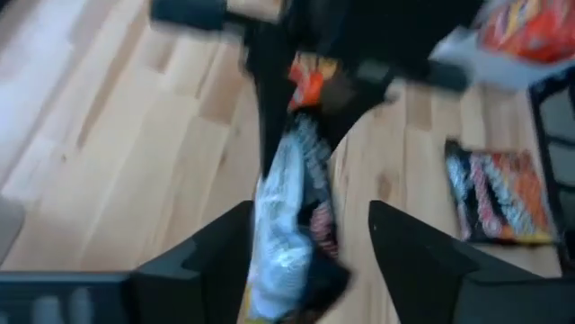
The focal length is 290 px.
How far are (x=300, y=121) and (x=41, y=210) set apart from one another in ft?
0.844

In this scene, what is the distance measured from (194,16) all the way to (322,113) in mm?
89

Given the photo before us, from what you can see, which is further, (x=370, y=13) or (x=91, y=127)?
(x=91, y=127)

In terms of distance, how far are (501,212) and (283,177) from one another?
1.062 feet

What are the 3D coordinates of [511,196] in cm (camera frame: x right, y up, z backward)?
(27.6, -4.0, -35.8)

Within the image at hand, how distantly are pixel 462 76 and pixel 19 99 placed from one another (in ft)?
1.305

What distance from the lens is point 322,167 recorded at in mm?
159

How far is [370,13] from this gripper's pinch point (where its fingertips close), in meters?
0.079

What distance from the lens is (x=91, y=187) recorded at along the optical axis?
0.280 metres

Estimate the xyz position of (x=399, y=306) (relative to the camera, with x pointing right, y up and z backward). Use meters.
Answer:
(0.032, -0.042, -0.085)

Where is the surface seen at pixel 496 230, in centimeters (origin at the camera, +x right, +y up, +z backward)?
(24.0, -7.7, -33.5)

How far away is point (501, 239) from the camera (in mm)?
338

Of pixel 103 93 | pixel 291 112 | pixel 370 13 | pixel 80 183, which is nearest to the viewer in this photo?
pixel 370 13

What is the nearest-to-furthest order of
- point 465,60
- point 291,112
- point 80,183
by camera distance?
1. point 291,112
2. point 80,183
3. point 465,60

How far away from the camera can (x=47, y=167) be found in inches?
10.90

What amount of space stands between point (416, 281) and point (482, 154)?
36.6 cm

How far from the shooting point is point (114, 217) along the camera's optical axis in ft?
0.903

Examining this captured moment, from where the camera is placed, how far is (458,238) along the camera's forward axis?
353 mm

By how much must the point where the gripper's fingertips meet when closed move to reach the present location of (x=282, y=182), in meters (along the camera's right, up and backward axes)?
(-0.014, 0.010, -0.045)

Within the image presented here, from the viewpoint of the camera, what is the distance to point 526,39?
15.68 inches

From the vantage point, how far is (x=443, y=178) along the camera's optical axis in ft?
1.245

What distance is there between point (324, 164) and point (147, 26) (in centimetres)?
32.8

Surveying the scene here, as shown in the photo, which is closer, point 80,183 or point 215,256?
point 215,256

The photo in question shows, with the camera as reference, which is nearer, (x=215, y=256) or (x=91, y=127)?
(x=215, y=256)

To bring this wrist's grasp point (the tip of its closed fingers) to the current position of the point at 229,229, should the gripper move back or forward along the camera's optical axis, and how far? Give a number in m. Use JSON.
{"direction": "back", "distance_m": 0.031}

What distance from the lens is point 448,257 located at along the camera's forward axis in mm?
66

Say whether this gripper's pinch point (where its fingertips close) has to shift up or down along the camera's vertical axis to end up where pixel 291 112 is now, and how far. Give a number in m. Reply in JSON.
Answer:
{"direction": "up", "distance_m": 0.051}
